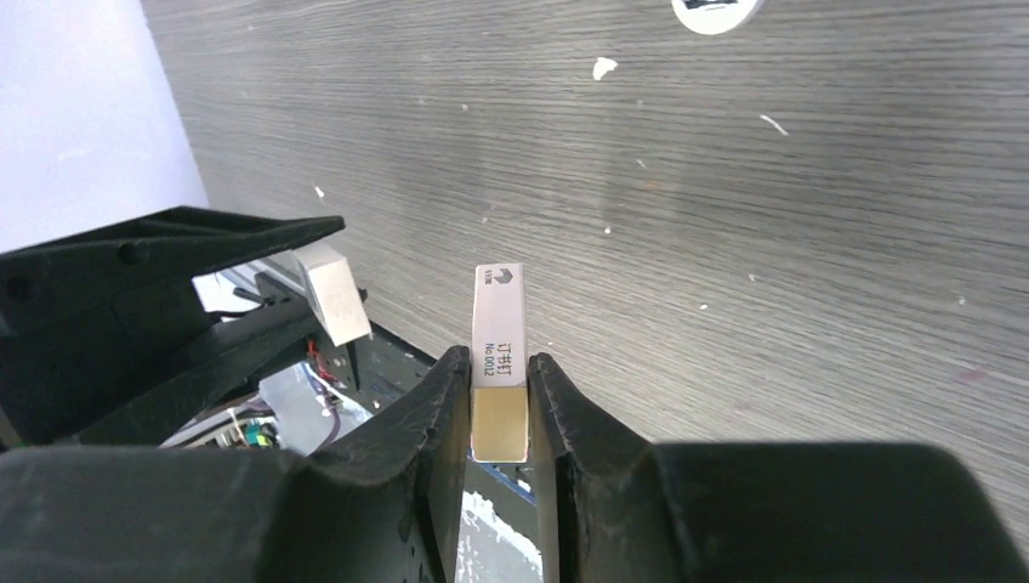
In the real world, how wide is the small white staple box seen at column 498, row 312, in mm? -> Around 14 mm, I'd say.
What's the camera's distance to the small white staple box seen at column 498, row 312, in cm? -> The camera is 15.2 cm from the small white staple box seen at column 498, row 312.
